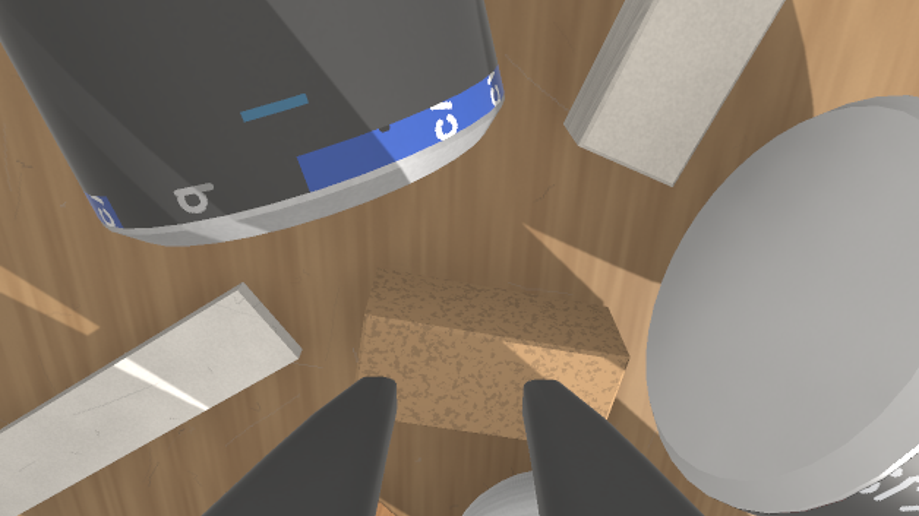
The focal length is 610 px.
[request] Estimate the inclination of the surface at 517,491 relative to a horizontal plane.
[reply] 74°
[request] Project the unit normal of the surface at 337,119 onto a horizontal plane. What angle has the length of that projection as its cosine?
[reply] 70°
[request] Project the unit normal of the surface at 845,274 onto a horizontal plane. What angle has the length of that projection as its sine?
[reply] 90°
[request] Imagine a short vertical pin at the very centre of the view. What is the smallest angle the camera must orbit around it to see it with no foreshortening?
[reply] 65°
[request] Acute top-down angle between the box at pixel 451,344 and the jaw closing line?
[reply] 10°
